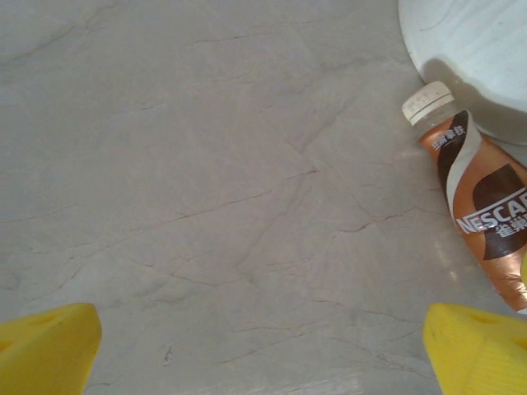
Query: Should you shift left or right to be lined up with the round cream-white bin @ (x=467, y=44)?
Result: Should be right.
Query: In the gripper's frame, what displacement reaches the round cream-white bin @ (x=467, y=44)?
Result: Shift 135mm right, 71mm up and 163mm forward.
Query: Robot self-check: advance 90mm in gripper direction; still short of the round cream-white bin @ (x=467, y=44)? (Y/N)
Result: Y
